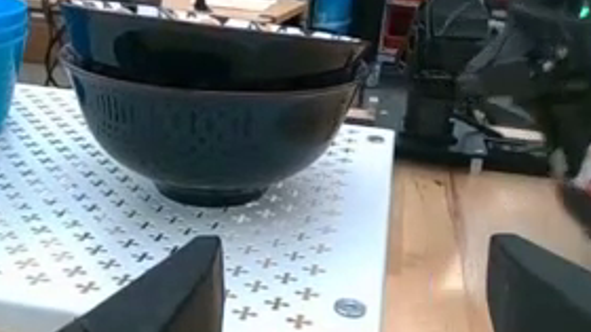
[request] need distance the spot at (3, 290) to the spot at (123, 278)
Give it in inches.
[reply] 1.4 inches
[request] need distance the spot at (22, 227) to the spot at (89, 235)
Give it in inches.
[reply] 0.9 inches
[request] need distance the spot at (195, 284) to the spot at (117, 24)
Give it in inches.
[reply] 6.1 inches
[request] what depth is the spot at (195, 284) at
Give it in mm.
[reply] 86 millimeters
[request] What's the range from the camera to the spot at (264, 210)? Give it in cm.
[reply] 27.0 centimeters
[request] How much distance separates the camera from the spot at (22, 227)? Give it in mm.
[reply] 238 millimeters
